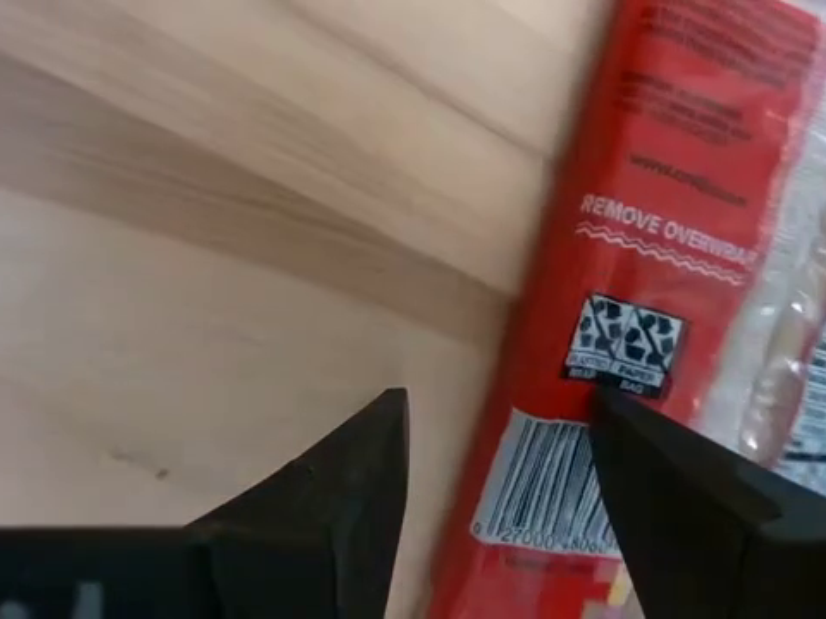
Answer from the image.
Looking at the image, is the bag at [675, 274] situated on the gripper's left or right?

Should be right.

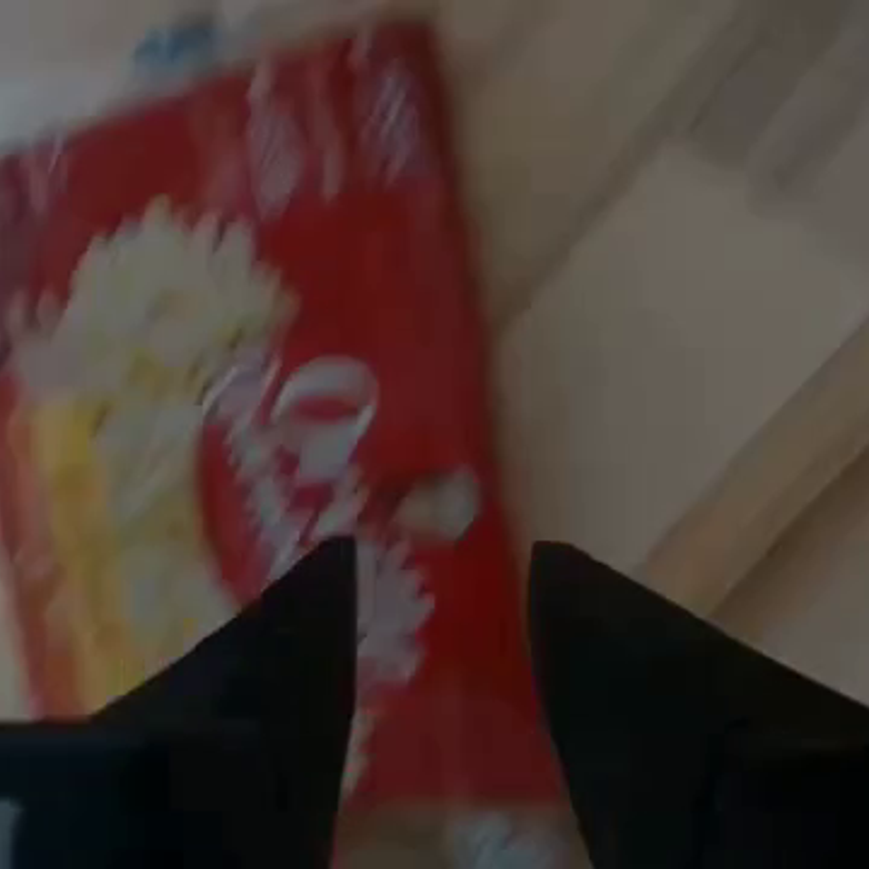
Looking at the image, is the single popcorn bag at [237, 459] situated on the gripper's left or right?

Should be left.

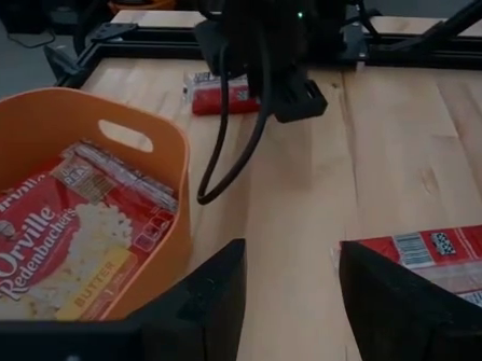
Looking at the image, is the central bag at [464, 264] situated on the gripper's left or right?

Should be right.

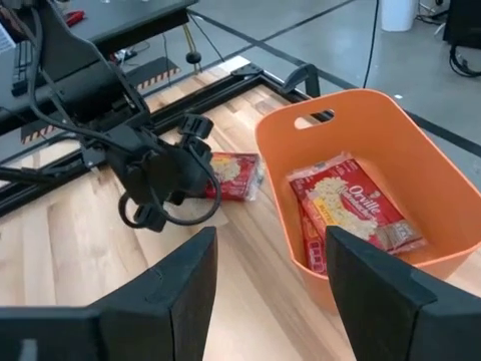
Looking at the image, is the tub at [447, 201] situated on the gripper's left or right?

Should be right.

